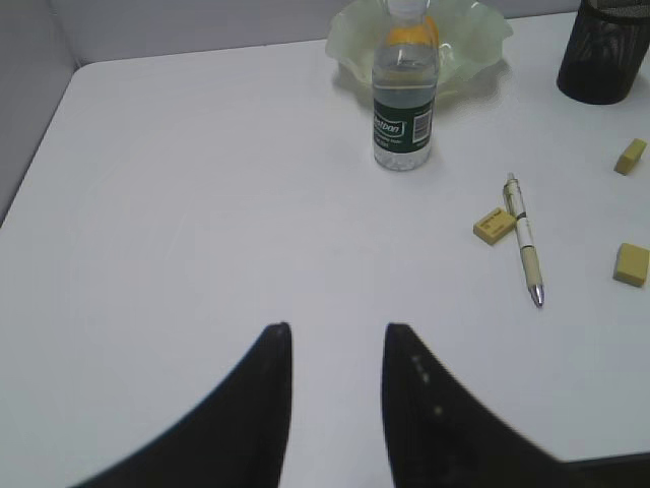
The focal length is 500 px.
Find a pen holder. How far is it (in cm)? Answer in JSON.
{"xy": [610, 36], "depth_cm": 50.4}
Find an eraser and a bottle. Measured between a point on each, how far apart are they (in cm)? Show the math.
Eraser: pixel (498, 223), depth ≈ 44.0 cm
Bottle: pixel (404, 70), depth ≈ 43.1 cm
Difference across the image ≈ 15.5 cm
Depth difference = 44.0 − 43.1 = 0.9 cm
Straight-line distance = √(difference across the image² + depth difference²) = √(15.5² + 0.9²) = 15.5 cm
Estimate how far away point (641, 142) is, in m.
0.478
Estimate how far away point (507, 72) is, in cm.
61.0
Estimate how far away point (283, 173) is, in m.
0.517
